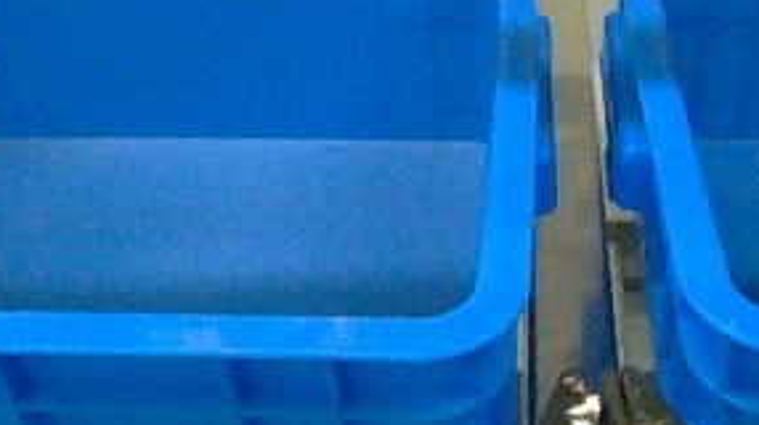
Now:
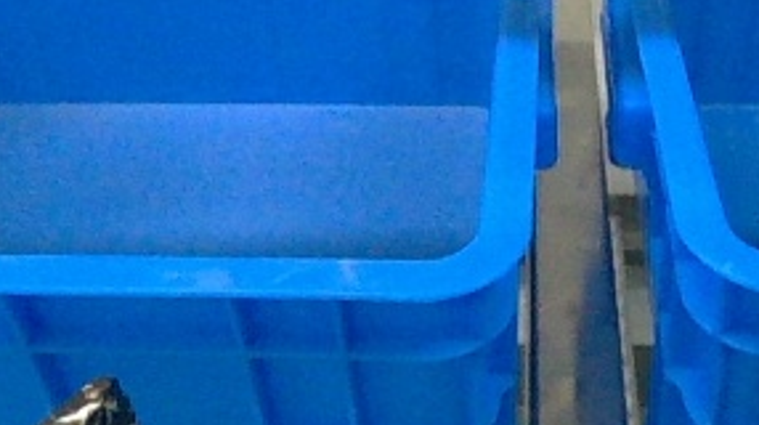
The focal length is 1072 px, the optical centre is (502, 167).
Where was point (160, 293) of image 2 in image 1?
[150, 354]
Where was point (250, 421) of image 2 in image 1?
out of view
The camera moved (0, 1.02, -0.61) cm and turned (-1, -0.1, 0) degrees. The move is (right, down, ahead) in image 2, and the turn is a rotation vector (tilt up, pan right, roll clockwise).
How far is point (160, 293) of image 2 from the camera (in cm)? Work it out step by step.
Same point in image 1: (150, 354)
Lens distortion: small
Corrected for the turn = (150, 354) rotated by (1, 0.1, 0) degrees = (153, 335)
Disparity in y = 335 - 293 = 42 px
Pixels from centre = 335 - 167 = 168 px
Depth = (focal length * move down - pixels from centre * move ahead) / disparity = (1072 * 1.02 - 168 * (-0.61)) / 42 = (1093.44 - (-102.48)) / 42 = 1195.92 / 42 = 28.5 cm
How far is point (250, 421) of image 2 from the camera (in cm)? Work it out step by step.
Same point in image 1: out of view, so can't triangulate
Depth ≈ 32.1 cm
